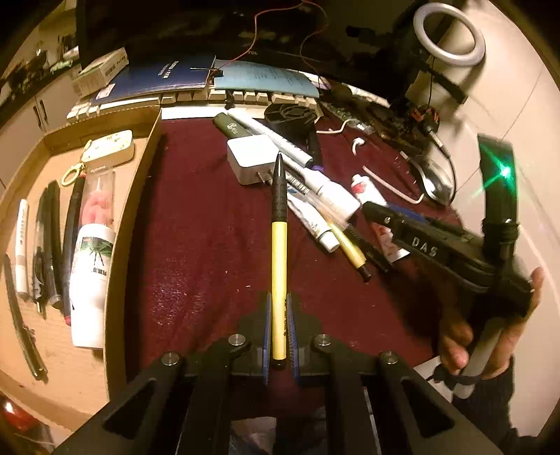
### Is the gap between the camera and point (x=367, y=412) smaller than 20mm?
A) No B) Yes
A

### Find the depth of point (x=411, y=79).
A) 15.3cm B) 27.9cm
B

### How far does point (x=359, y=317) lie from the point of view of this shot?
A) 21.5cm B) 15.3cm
B

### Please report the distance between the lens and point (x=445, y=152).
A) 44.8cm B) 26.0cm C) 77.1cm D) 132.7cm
B

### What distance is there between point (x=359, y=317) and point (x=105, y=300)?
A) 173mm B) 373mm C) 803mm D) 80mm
A

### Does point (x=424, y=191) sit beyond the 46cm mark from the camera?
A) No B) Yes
A

